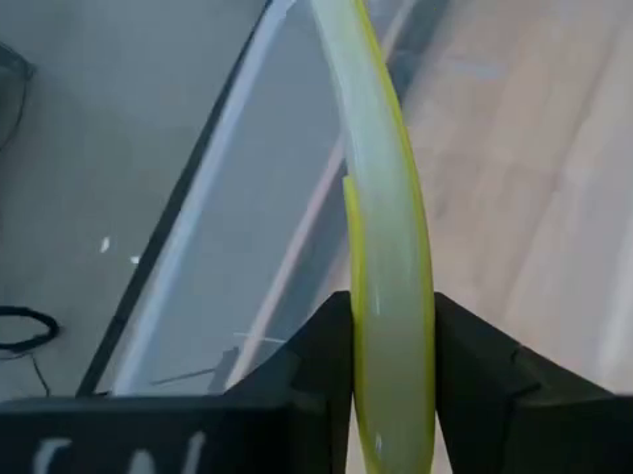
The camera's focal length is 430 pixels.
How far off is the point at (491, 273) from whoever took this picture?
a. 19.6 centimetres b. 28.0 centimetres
b.
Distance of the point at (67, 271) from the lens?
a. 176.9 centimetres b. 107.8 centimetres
a.
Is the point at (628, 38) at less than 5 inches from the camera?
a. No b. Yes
a.
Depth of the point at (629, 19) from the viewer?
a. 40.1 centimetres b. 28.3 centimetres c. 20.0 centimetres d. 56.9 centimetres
b.
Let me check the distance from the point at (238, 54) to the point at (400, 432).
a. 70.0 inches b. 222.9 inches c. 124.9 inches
a.
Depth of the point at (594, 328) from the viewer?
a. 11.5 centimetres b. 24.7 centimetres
b.
